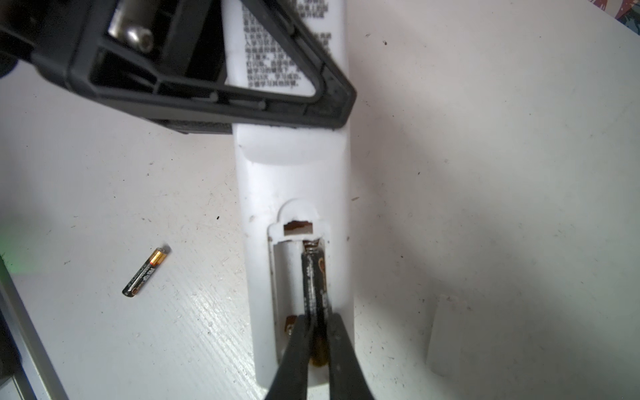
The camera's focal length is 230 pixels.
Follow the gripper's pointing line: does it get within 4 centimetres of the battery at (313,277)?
yes
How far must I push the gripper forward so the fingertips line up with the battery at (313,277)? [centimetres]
Approx. 0.8 centimetres.
